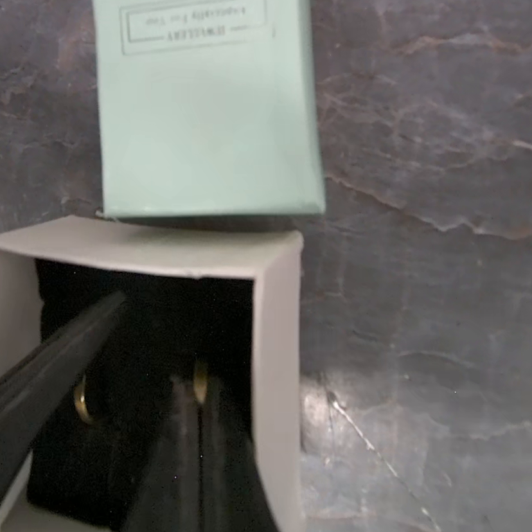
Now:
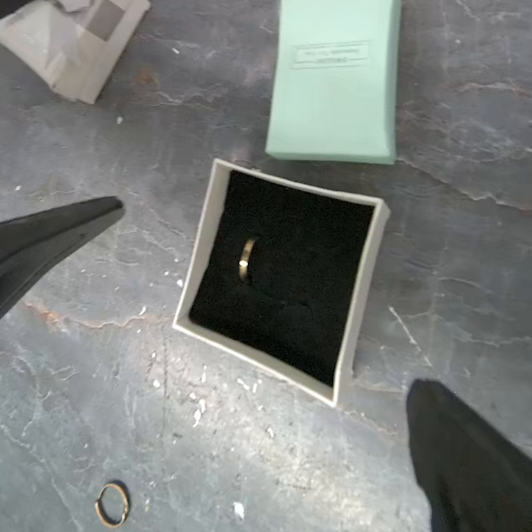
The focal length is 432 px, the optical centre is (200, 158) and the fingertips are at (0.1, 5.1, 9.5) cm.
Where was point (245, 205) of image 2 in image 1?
[76, 296]
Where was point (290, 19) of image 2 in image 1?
out of view
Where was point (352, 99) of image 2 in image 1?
[242, 108]
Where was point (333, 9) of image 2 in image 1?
out of view
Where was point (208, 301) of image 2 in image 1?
[52, 467]
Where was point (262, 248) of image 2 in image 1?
[108, 366]
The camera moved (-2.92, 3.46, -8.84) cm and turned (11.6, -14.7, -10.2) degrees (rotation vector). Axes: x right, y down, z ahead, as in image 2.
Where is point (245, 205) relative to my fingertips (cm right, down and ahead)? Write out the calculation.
In image 1: (76, 296)
Lens distortion: small
With the camera's turn undone = (76, 296) rotated by (-11.6, 14.7, 10.2) degrees = (154, 375)
Shift in y = 375 - 205 = 170 px
Pixels from centre = 375 - 158 = 217 px
Depth = (focal length * move down - pixels from centre * move ahead) / shift = (432 * 3.46 - 217 * (-8.84)) / 170 = (1494.72 - (-1918.28)) / 170 = 3413 / 170 = 20.1 cm
Right of the camera ≈ 2.1 cm
Down from the camera ≈ 2.0 cm
Offset = (right, down, depth) - fingertips = (2.1, 2.0, 20.1) - (0.1, 5.1, 9.5) = (2.0, -3.1, 10.6) cm
Is that point where the fingertips would close? no
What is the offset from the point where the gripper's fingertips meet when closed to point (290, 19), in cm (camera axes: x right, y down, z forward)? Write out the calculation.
In image 1: out of view, so can't triangulate
Depth by eye ≈ 19.4 cm
Right of the camera ≈ 4.0 cm
Down from the camera ≈ -5.8 cm
Offset = (right, down, depth) - fingertips = (4.0, -5.8, 19.4) - (0.1, 5.1, 9.5) = (3.9, -10.9, 9.9) cm
Is that point where the fingertips would close? no
